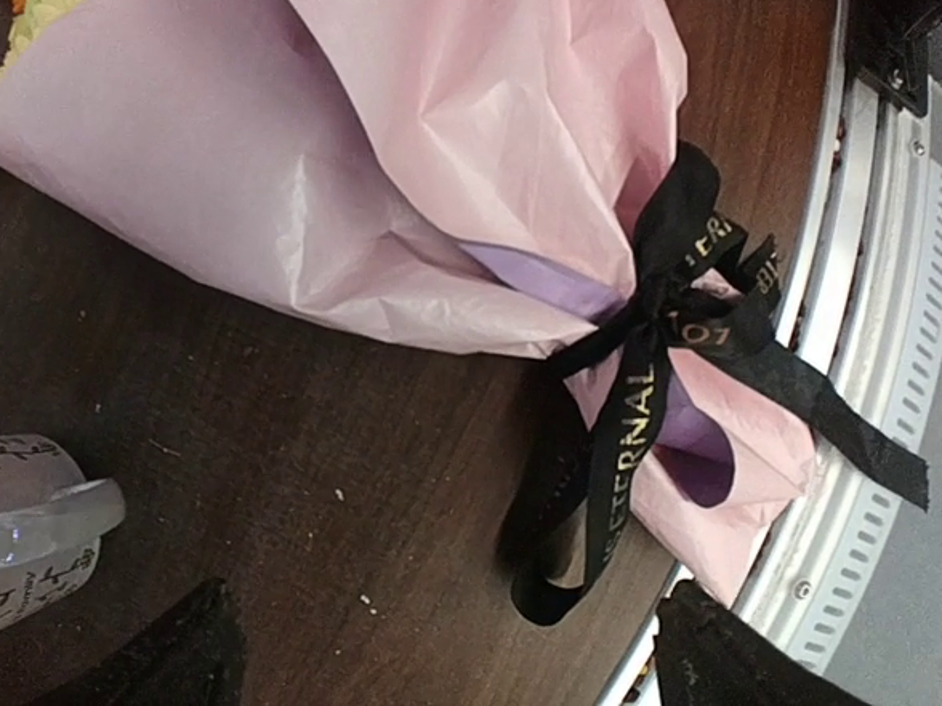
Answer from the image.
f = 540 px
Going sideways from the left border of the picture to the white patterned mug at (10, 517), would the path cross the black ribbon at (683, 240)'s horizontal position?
No
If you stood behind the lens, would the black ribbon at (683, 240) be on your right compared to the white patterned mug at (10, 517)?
Yes
